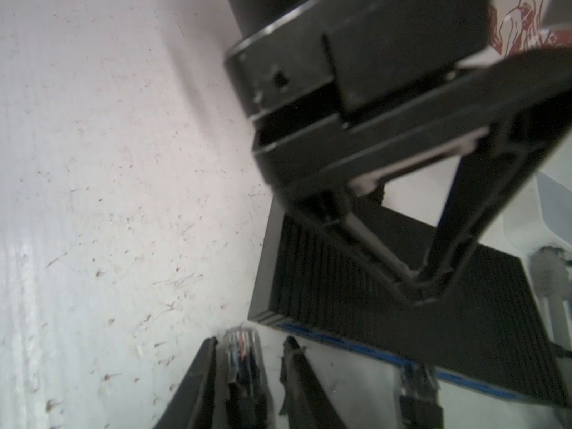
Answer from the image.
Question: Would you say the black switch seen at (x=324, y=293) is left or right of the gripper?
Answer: right

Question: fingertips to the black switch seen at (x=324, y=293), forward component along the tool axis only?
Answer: 12 millimeters

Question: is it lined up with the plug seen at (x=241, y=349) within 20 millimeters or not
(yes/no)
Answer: yes

